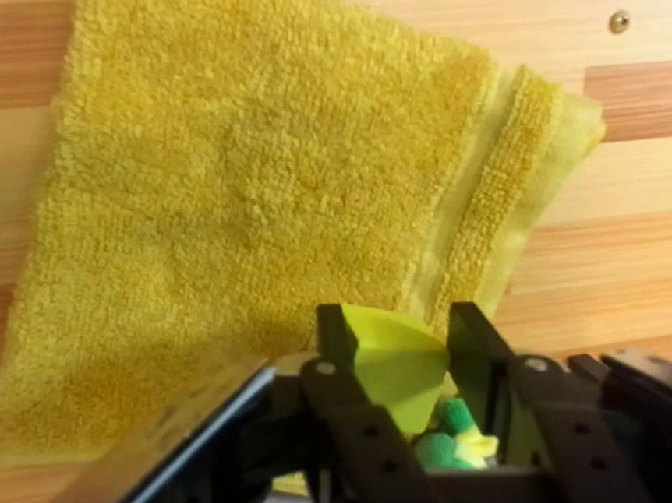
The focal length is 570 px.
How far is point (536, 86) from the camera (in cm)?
18.7
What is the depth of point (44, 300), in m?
0.187
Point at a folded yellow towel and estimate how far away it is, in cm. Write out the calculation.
Location: (249, 171)
Endpoints: (40, 200), (502, 297)
Size in pixels = √((502 - 40)² + (297 - 200)²) = 472 px
Physical size ≈ 16.8 cm
Distance from the camera = focal length · physical size / size in pixels = 570 · 16.8 / 472 = 20.3 cm
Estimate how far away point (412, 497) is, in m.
0.081
